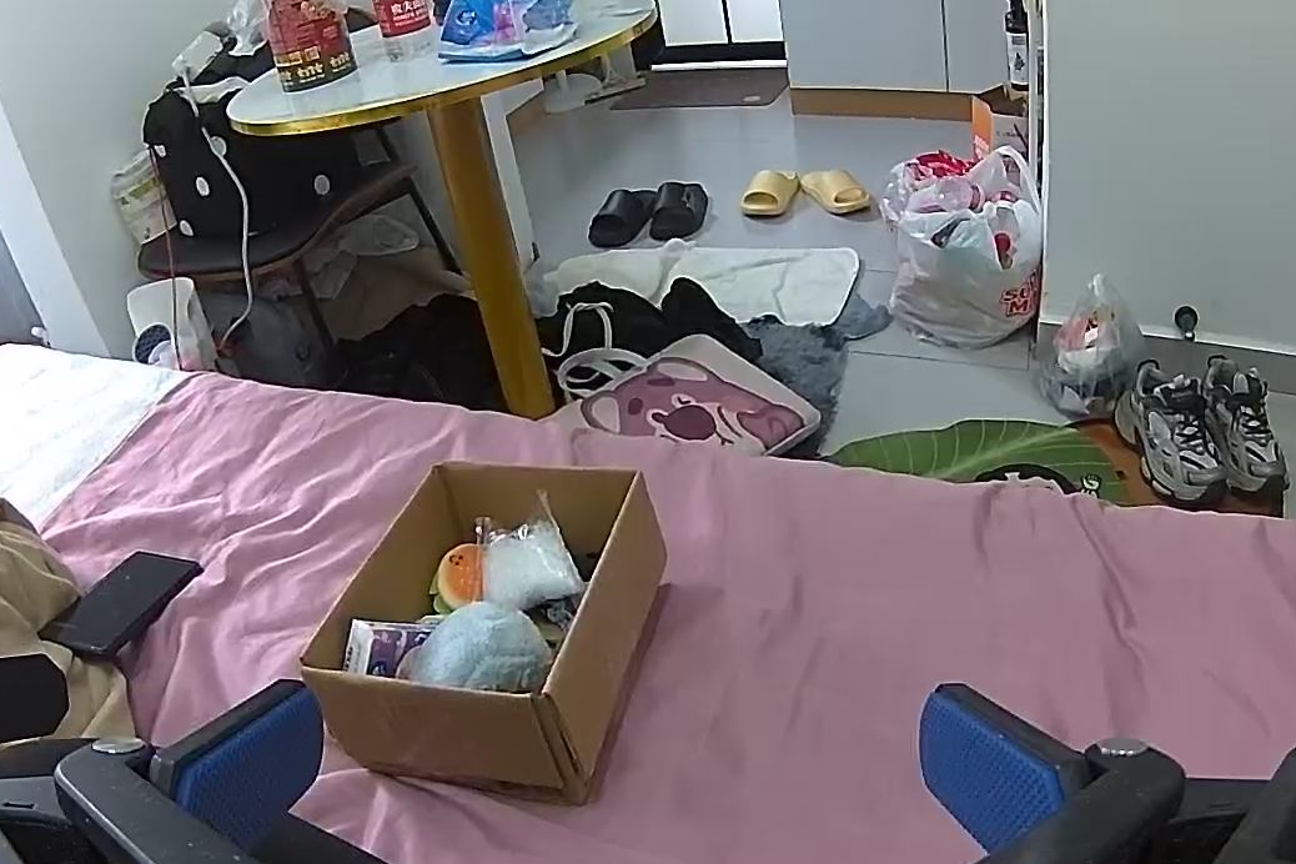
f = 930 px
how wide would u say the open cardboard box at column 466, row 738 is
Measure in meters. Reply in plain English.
The open cardboard box at column 466, row 738 has a width of 0.180 m.
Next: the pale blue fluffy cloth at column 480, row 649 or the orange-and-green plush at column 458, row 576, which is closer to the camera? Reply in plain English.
Measured from the camera, the closer of the pale blue fluffy cloth at column 480, row 649 and the orange-and-green plush at column 458, row 576 is the pale blue fluffy cloth.
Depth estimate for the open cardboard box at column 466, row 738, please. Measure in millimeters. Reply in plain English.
Relative to the camera, the open cardboard box at column 466, row 738 sits at a depth of 457 mm.
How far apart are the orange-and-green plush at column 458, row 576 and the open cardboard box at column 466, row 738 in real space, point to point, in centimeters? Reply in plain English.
The orange-and-green plush at column 458, row 576 and the open cardboard box at column 466, row 738 are 15.5 cm apart.
